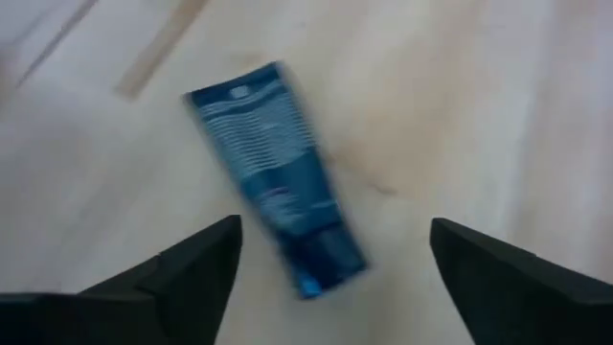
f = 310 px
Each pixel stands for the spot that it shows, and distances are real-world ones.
So how far is the point at 412,219 from the point at 229,71?
Around 11.0cm
The point at 412,219 and the point at 189,323: which one is nearer to the camera?
The point at 189,323
Depth check: is the point at 14,150 in front of the point at 495,167 from the camera's point of view?
Yes
At what distance from the camera does the point at 275,178 appear?
Around 11.7cm
At what distance from the camera does the point at 229,71 appear?
Around 14.8cm
please estimate depth for the point at 181,43
Around 14.8cm
